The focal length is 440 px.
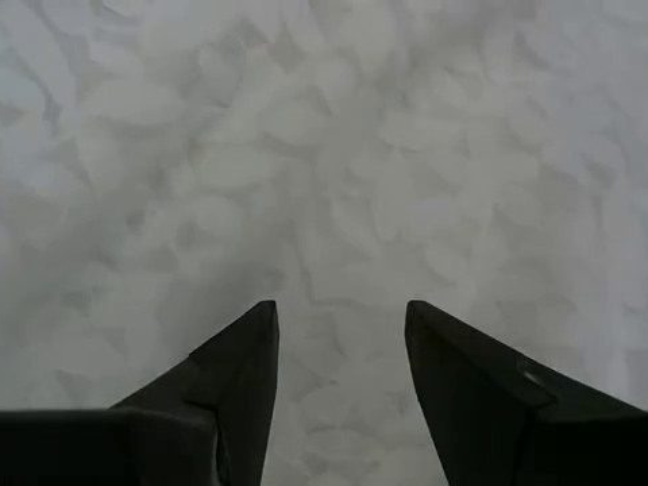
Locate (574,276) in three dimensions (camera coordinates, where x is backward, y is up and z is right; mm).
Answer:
(-163, -12, 91)

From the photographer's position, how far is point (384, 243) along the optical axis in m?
0.14

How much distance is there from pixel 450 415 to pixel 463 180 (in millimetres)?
93

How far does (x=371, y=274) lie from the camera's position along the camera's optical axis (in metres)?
0.14

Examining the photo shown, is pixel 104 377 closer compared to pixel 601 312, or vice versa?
pixel 104 377

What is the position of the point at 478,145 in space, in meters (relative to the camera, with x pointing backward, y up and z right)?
(-0.157, 0.034, 0.054)

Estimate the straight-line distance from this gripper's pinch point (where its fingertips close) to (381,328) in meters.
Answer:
0.04

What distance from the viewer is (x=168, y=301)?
123 millimetres

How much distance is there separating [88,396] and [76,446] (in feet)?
0.31

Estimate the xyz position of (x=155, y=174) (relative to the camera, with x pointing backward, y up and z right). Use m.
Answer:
(-0.125, 0.020, -0.049)

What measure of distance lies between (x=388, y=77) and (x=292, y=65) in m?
0.03

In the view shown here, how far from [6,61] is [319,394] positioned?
0.13 meters

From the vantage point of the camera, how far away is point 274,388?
0.10 meters

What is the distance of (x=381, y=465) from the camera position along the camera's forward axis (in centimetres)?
13.7

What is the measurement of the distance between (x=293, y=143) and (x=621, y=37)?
14.2 centimetres

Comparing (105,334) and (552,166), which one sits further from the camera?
(552,166)

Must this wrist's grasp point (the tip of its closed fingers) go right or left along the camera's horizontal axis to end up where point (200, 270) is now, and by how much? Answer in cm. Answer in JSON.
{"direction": "left", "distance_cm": 4.0}

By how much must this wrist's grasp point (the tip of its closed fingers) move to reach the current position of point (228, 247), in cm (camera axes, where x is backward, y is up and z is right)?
(-2.0, 1.9, -3.3)

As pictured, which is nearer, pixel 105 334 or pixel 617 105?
pixel 105 334

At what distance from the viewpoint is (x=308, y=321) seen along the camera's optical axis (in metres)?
0.13

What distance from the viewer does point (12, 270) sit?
11.2 cm

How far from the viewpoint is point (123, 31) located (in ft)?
0.41

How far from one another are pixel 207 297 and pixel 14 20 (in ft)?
0.31

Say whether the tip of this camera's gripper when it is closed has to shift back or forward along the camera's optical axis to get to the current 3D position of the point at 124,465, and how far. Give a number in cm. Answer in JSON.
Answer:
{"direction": "back", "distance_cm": 7.4}

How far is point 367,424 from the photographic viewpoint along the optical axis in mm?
136
